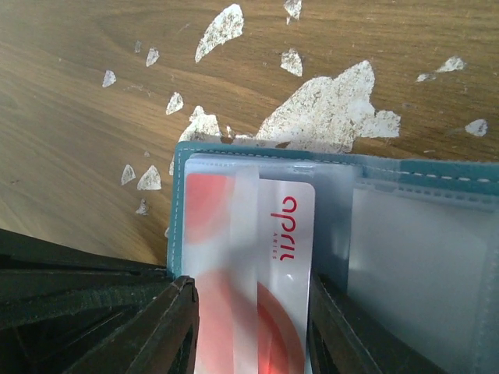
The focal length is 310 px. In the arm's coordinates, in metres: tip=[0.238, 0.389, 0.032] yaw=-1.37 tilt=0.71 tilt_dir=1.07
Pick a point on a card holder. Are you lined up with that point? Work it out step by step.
Card holder: pixel (406, 239)
Going straight down, the gripper lands at: (252, 292)
Gap right in the image ≈ 0.043 m
Gap up in the image ≈ 0.020 m
Image right, in the arm's axes = (cos(yaw), sin(yaw)) = (cos(-1.37), sin(-1.37)) = (0.199, -0.980)
Image up, in the arm's axes = (-sin(yaw), cos(yaw)) = (0.980, 0.199)
Move = gap right · image right + gap up · image up = 0.043 · (0.199, -0.980) + 0.020 · (0.980, 0.199) = (0.028, -0.038) m
New position = tip + move = (0.238, 0.389) + (0.028, -0.038) = (0.266, 0.351) m
Distance to move = √(0.028² + (-0.038)²) = 0.047 m
Lined up (within 0.02 m)? 0.047 ≥ 0.02, so no
